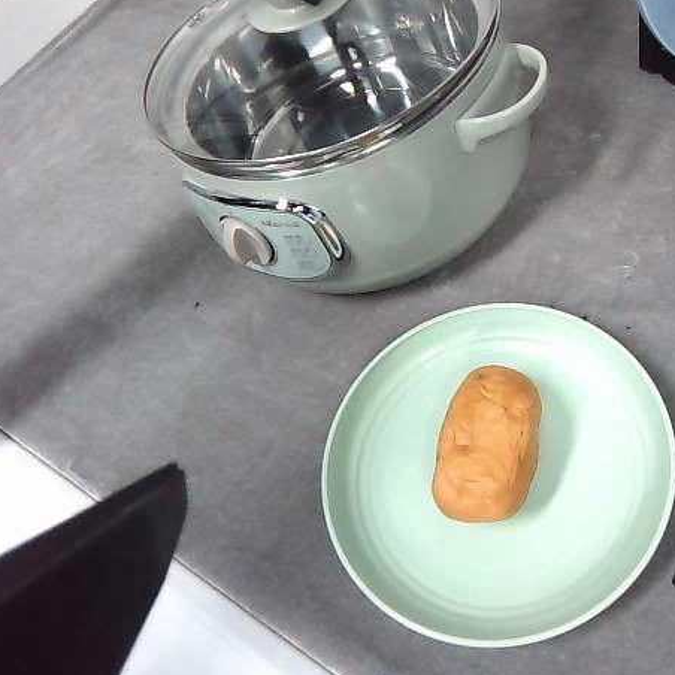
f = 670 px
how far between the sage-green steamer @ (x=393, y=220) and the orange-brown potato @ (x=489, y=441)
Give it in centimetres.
14.7 centimetres.

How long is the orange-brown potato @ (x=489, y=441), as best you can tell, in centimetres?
8.6 centimetres.

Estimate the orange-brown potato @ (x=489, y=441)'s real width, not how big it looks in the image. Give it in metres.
0.053 metres.

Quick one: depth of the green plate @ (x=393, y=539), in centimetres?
38.3 centimetres.

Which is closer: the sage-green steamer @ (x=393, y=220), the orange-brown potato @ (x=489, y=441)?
The orange-brown potato.

